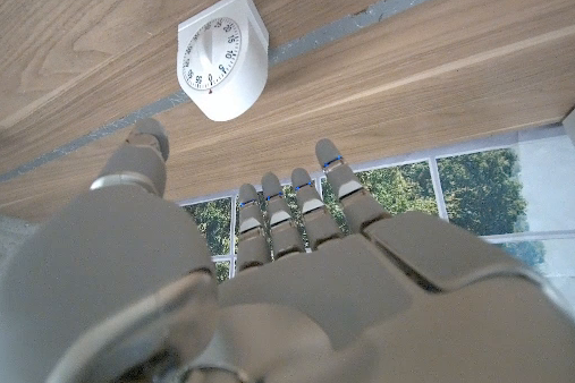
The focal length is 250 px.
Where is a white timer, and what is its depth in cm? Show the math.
Location: (222, 34)
Edge pixels: (201, 13), (249, 108)
Span in pixels = sqrt((249 - 201)**2 + (108 - 13)**2) = 106 px
True span ~ 9.6 cm
Distance from the camera = focal length * true span / span in pixels = 250 * 9.6 / 106 = 22.6 cm
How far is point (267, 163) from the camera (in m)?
0.490
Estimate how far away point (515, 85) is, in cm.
31.5
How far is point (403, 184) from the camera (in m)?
0.449
